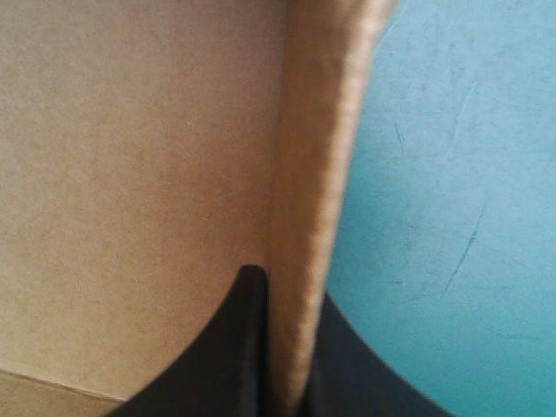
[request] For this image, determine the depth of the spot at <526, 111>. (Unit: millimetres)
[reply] 207 millimetres
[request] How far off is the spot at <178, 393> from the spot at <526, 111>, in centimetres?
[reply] 19 centimetres
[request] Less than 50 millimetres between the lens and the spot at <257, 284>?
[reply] no
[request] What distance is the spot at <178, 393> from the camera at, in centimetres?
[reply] 7 centimetres
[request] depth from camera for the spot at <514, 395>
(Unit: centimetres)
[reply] 23 centimetres
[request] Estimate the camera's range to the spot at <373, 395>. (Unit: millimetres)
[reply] 71 millimetres
